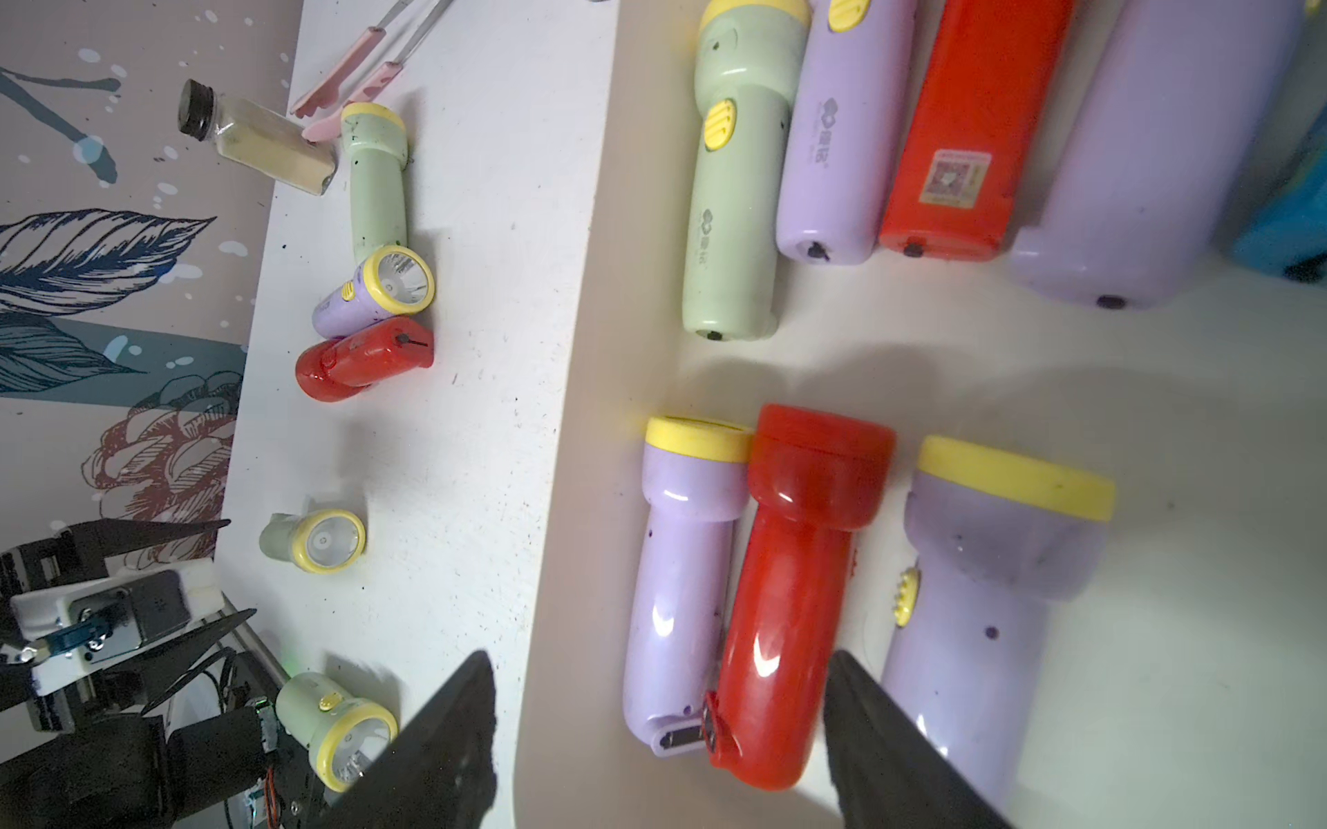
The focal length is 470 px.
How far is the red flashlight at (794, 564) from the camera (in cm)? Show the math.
True size ~ 11.7 cm
Endpoints: (743, 781), (830, 414)
Size in the image = sqrt((830 - 743)**2 + (781 - 414)**2) = 377 px
Distance from the camera = focal length * true size / size in the image = 470 * 11.7 / 377 = 14.6 cm
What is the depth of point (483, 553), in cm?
29.8
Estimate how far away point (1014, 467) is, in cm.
11.8
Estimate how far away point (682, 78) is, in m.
0.190
